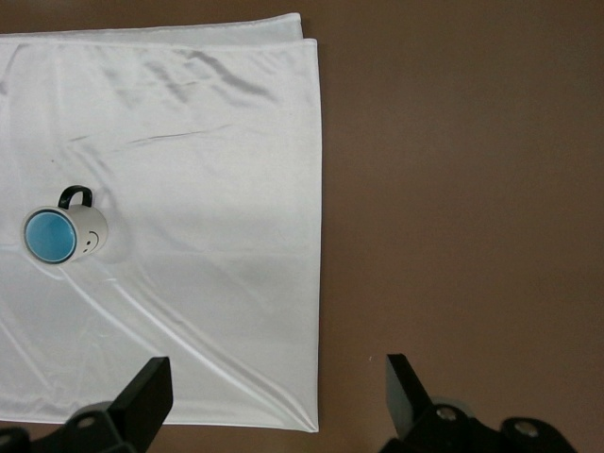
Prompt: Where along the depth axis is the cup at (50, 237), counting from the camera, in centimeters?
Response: Somewhere near 55.3 centimeters.

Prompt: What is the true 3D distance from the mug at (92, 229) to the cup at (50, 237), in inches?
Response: Close to 2.3 inches.

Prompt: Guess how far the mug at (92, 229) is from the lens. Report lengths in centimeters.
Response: The camera is 59.0 centimeters from the mug at (92, 229).

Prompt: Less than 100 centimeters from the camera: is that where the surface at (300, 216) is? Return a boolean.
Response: True

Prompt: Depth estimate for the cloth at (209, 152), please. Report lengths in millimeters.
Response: I'd estimate 602 millimeters.

